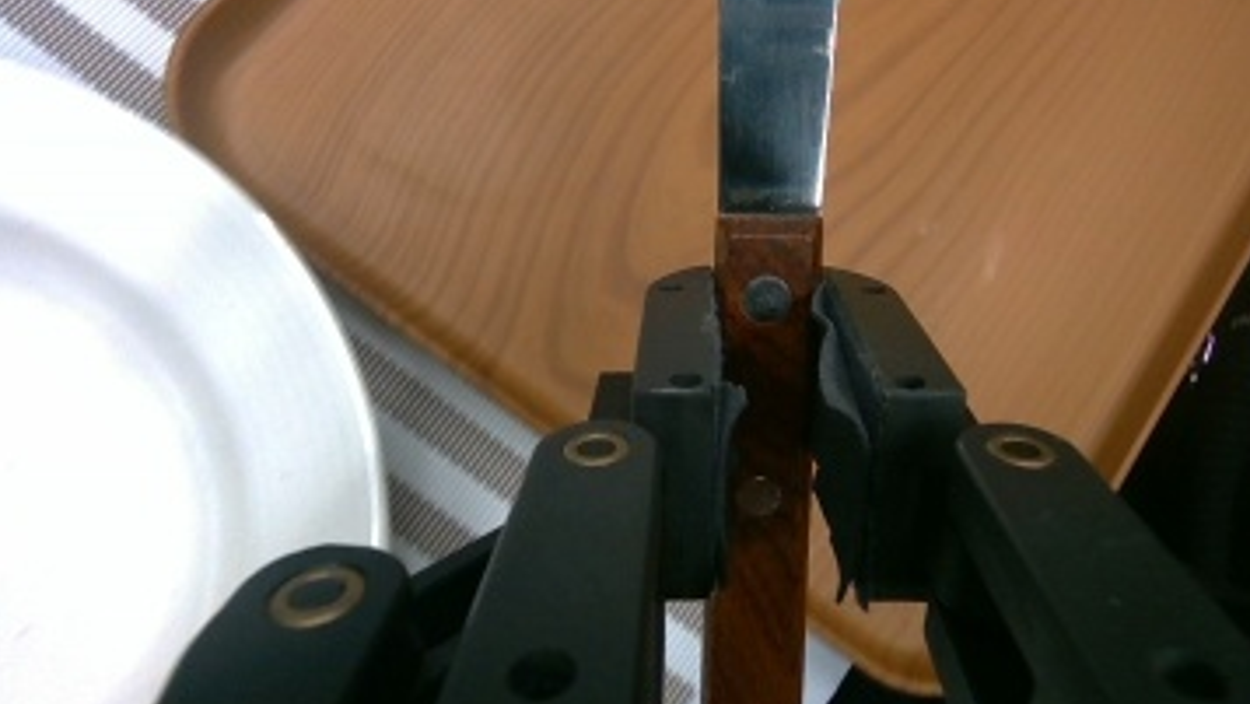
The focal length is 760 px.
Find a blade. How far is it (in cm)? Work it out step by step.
Position in the image: (758, 85)
Endpoints: (723, 78), (831, 78)
Size in the image = 831 - 723 = 108 px
True size ≈ 1.3 cm
Distance = focal length × true size / size in the image = 760 × 1.3 / 108 = 9.1 cm
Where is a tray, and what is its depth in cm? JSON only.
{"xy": [449, 92], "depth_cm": 20.4}
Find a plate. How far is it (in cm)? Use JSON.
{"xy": [176, 453], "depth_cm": 17.8}
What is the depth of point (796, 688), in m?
0.106
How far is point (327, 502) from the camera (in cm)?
16.5
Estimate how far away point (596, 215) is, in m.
0.208
